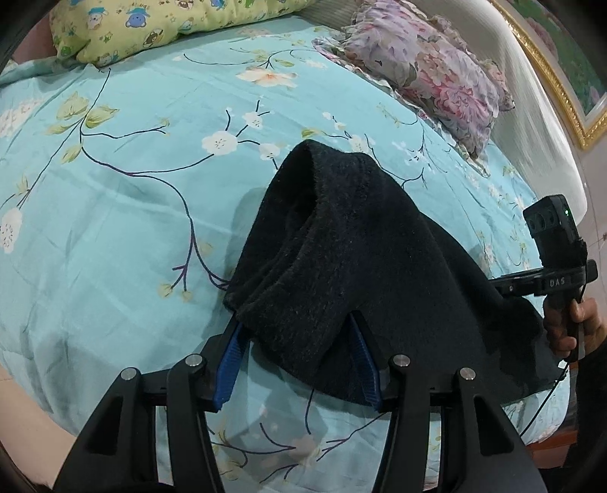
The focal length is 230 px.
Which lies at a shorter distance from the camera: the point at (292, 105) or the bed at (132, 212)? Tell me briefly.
The bed at (132, 212) is the nearer one.
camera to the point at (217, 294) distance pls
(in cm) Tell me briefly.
It's roughly 11.9 cm from the lens.
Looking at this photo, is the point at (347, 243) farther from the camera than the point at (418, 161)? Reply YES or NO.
NO
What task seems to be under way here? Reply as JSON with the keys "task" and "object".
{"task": "handling a garment with two grippers, probably to fold or straighten it", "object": "dark piece of clothing"}
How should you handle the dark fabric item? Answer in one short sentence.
Grip it firmly by its edge and move it smoothly so it doesn't slip or bunch up.
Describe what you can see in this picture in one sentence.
A dark piece of clothing is held up over a bed with a light blue floral sheet, with my gripper's jaws at its near end, another hand-held gripper at the far end, and patterned pillows in the background.
